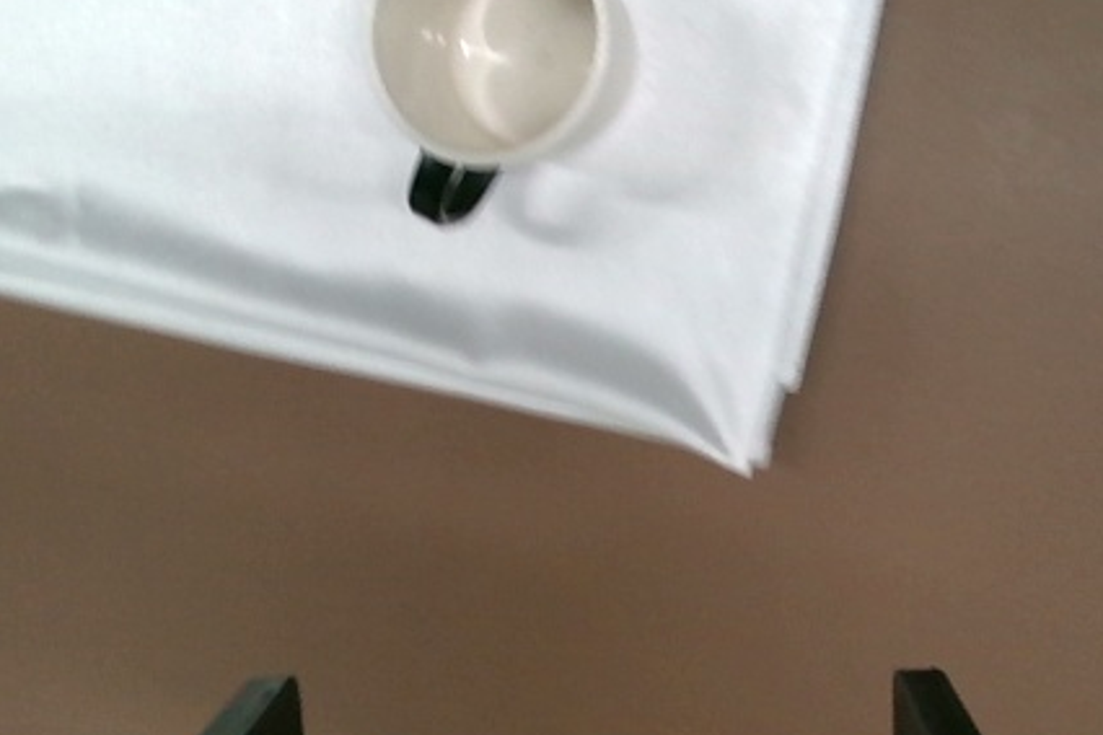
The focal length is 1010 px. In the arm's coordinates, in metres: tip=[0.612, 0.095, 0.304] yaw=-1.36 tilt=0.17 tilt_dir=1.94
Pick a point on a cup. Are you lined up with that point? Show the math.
Cup: pixel (495, 9)
Going straight down, the gripper lands at: (743, 365)
Gap right in the picture ≈ -0.110 m
Gap up in the picture ≈ 0.159 m
Picture right, in the arm's axes = (cos(yaw), sin(yaw)) = (cos(-1.36), sin(-1.36)) = (0.209, -0.978)
Picture up, in the arm's axes = (-sin(yaw), cos(yaw)) = (0.978, 0.209)
Move = gap right × picture right + gap up × picture up = -0.110 × (0.209, -0.978) + 0.159 × (0.978, 0.209) = (0.133, 0.141) m
New position = tip + move = (0.612, 0.095) + (0.133, 0.141) = (0.745, 0.236) m
Length of the move = √(0.133² + 0.141²) = 0.194 m
Lined up (within 0.02 m)? 0.194 ≥ 0.02, so no
